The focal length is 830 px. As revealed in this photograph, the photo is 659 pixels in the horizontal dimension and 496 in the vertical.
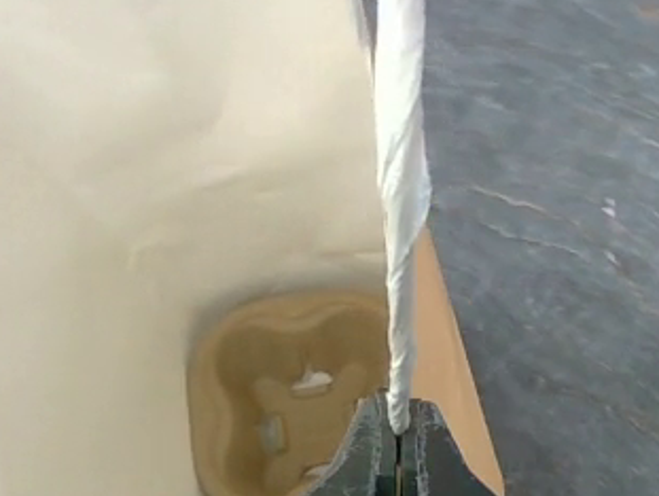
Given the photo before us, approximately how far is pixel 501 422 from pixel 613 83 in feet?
0.78

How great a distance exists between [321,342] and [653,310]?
19.3 centimetres

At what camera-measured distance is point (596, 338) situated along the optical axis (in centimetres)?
42.4

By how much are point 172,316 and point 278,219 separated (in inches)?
2.62

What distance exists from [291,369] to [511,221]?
187 mm

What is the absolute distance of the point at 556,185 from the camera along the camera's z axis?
48.3cm

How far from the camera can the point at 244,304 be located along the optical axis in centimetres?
35.7

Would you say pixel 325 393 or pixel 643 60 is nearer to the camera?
pixel 325 393

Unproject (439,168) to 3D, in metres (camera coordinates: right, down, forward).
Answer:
(0.068, -0.049, 0.511)

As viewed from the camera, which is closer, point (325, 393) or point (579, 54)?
point (325, 393)

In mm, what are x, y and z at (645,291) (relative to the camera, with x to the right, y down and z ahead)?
(170, 23, 432)

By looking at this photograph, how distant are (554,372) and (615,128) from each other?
16.7cm

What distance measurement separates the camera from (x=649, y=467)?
1.248ft

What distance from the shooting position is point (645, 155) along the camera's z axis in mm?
479

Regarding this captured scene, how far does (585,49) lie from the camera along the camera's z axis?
1.756ft

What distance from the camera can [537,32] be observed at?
553 millimetres

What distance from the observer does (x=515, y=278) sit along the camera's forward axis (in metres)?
0.46

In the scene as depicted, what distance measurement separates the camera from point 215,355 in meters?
0.35

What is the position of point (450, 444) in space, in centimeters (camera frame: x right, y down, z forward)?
(1.8, 2.8, 11.8)
